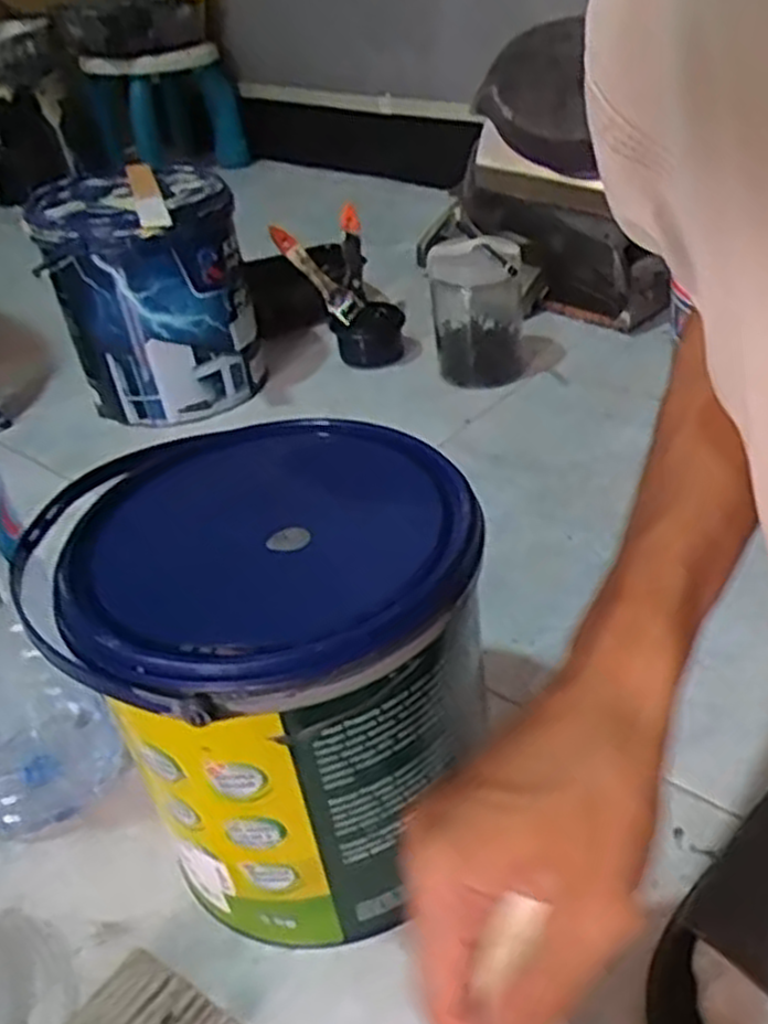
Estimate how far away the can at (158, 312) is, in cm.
83.3
